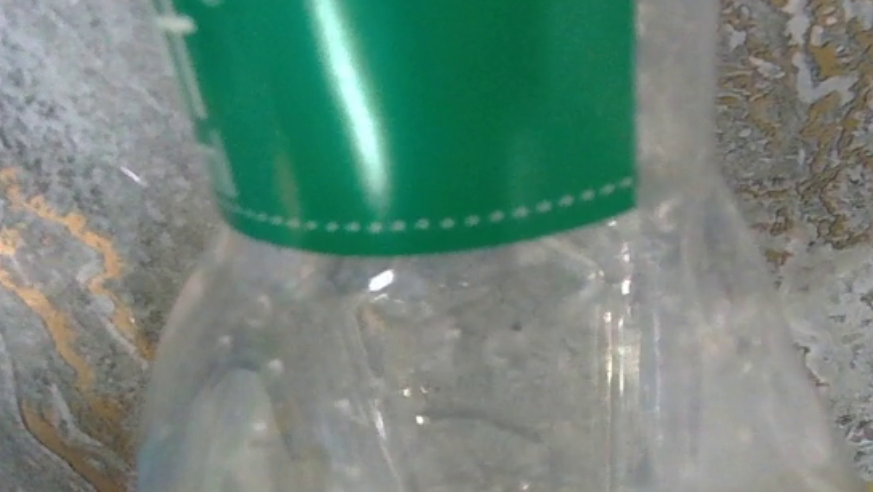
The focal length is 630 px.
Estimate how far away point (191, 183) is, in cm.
7.9
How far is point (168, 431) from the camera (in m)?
0.088
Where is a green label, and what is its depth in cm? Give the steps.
Pixel: (482, 55)
Endpoints: (174, 64), (632, 60)
Span in the image = √((632 - 174)² + (64 - 60)²) = 458 px
Physical span ≈ 5.4 cm
Depth = focal length × physical span / span in the image = 630 × 5.4 / 458 = 7.4 cm
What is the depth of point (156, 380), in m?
0.090
